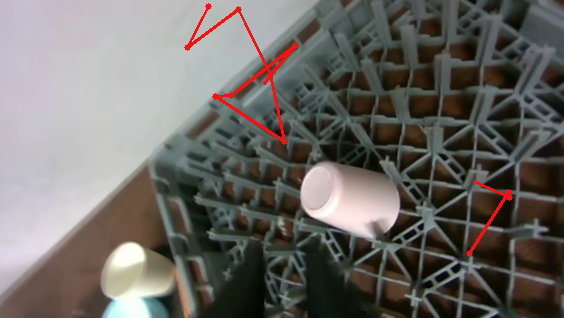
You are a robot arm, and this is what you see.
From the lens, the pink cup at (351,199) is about 0.27 metres away.
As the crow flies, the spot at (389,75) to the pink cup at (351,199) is 0.20 metres.
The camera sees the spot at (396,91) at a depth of 0.29 metres.
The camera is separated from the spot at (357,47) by 0.42 metres.
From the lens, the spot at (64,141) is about 0.47 metres away.
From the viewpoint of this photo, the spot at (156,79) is 0.46 metres away.
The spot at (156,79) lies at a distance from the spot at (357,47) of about 0.32 metres.
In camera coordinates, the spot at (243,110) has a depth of 0.44 metres.
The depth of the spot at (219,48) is 0.47 metres.
